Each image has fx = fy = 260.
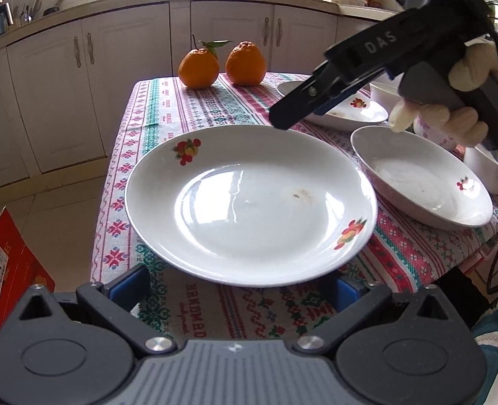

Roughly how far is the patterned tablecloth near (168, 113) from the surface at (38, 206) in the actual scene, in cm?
It's about 110.8 centimetres.
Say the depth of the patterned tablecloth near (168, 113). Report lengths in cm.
Around 35.5 centimetres.
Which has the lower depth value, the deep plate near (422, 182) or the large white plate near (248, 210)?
The large white plate sits closer.
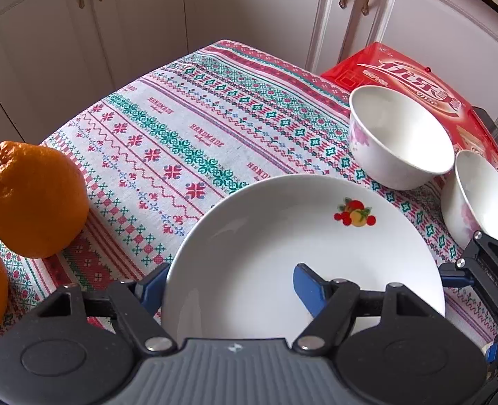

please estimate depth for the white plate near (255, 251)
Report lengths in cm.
Looks like 15.4 centimetres.
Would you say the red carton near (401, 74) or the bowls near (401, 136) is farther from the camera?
I'd go with the red carton.
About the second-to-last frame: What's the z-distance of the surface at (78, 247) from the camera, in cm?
It's 83.5 centimetres away.
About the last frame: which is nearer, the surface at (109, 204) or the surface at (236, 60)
The closer one is the surface at (109, 204).
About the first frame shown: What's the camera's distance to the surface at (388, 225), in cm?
Roughly 19.9 centimetres.
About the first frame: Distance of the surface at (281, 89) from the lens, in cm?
Approximately 37.4 centimetres.
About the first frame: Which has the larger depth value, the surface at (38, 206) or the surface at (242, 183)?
The farther one is the surface at (38, 206).
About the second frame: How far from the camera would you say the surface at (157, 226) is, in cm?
I'd estimate 18.0 centimetres.
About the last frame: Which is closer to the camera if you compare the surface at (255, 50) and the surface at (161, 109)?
the surface at (161, 109)
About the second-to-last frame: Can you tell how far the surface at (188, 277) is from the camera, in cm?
Roughly 15.0 centimetres.
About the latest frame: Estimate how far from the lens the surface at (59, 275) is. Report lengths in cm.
About 14.9 centimetres.
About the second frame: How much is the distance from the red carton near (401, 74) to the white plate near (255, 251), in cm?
About 44.1 centimetres.
